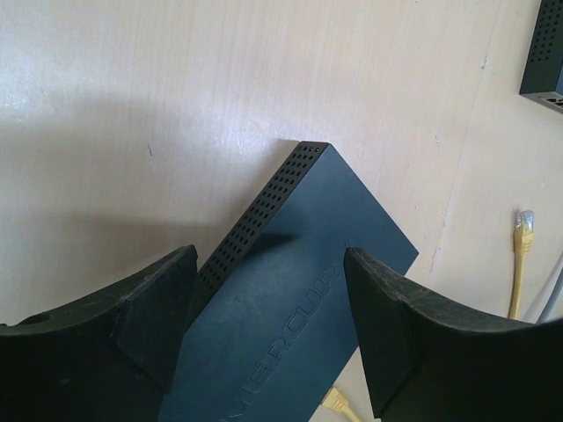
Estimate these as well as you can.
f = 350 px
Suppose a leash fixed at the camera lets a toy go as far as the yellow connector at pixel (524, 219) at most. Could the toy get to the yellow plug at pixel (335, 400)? Yes
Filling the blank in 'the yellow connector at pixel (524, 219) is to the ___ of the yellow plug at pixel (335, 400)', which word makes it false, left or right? Left
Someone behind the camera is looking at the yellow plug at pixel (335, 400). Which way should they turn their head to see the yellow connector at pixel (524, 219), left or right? Right
